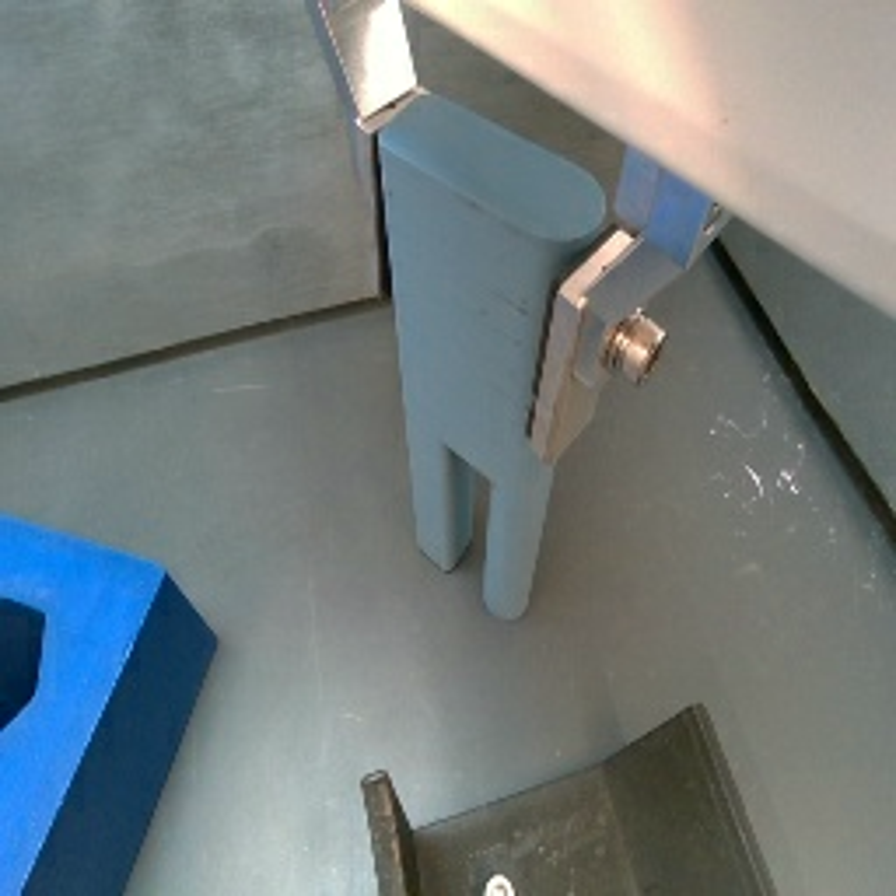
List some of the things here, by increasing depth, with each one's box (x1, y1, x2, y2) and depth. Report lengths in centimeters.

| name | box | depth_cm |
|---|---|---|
| dark gray metal bracket | [360, 707, 774, 896] | 17.6 |
| blue block | [0, 518, 217, 896] | 18.0 |

